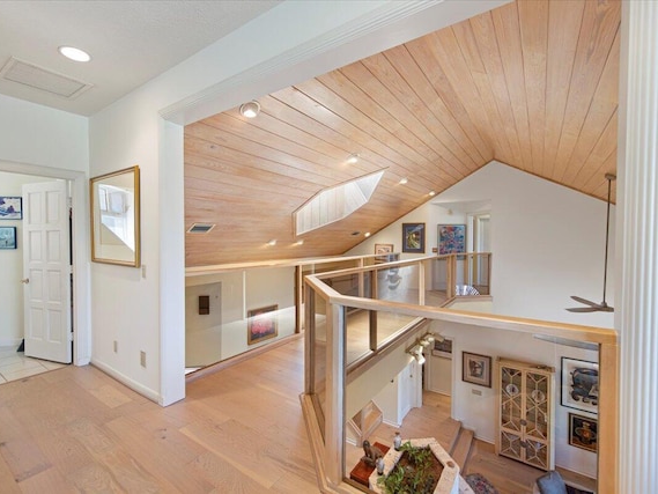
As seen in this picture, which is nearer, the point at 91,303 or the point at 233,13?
the point at 233,13

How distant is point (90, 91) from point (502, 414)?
3485mm

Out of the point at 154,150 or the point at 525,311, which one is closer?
the point at 154,150

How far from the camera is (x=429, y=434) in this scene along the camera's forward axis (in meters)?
1.53

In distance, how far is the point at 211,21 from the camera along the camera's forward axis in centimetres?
170

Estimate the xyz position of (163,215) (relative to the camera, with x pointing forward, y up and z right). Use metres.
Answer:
(2.29, 0.23, -1.24)

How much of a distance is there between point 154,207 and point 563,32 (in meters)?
2.67

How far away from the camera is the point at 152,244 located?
7.77ft

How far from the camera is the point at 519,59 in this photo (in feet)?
6.42

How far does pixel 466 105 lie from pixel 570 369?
2677mm

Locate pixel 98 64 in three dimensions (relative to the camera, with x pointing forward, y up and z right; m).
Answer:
(2.09, 1.25, -1.58)

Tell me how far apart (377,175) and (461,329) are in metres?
3.60

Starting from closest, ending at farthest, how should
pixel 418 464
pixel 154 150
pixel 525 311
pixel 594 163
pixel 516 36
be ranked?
1. pixel 418 464
2. pixel 516 36
3. pixel 154 150
4. pixel 594 163
5. pixel 525 311

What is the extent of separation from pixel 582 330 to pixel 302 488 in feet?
4.90

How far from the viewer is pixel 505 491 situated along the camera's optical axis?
53.3 inches

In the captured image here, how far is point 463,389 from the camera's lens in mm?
1433

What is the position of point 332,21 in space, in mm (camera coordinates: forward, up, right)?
(1418, 1013, 12)

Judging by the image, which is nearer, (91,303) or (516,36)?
(516,36)

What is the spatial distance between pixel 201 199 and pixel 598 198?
5951mm

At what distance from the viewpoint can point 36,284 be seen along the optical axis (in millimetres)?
3257

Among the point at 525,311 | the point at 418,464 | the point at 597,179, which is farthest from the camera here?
the point at 525,311

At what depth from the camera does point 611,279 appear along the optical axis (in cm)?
513

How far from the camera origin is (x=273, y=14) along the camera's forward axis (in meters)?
1.62
